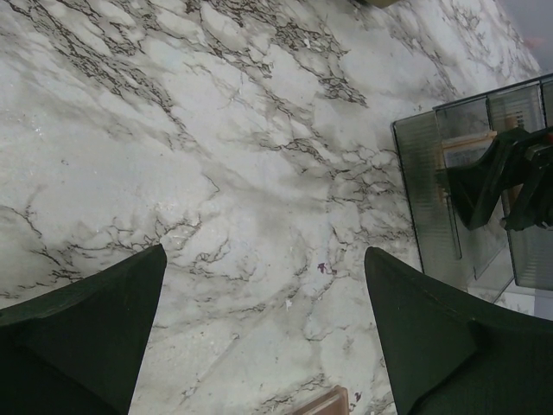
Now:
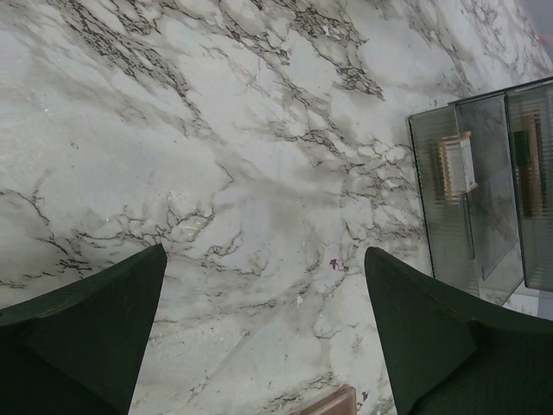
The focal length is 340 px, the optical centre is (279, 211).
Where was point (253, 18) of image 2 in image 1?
[235, 35]
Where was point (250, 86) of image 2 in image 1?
[233, 100]
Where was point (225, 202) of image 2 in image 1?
[212, 211]
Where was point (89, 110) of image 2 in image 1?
[78, 128]
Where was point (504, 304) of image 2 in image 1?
[497, 303]
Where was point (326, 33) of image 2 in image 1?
[307, 45]
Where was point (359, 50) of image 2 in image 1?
[340, 60]
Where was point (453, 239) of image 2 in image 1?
[440, 240]
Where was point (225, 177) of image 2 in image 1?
[210, 187]
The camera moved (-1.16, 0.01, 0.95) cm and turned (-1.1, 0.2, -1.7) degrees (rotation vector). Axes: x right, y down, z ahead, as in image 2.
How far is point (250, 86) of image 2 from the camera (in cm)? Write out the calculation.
In image 1: (233, 100)
Lens distortion: small
With the camera's turn undone = (233, 100) rotated by (1.1, -0.2, 1.7) degrees = (235, 91)
Shift in x = 235 - 250 = -15 px
Pixels from centre = 235 - 279 = -44 px
Depth = (focal length · move right - pixels from centre · move ahead) / shift = (340 · (-1.16) - (-44) · 0.95) / (-15) = (-394.4 - (-41.8)) / (-15) = -352.6 / (-15) = 23.5 cm
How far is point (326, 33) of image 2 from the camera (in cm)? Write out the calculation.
In image 1: (307, 45)
Lens distortion: small
With the camera's turn undone = (307, 45) rotated by (1.1, -0.2, 1.7) degrees = (311, 38)
Shift in x = 311 - 326 = -15 px
Pixels from centre = 311 - 279 = 32 px
Depth = (focal length · move right - pixels from centre · move ahead) / shift = (340 · (-1.16) - 32 · 0.95) / (-15) = (-394.4 - 30.4) / (-15) = -424.8 / (-15) = 28.3 cm
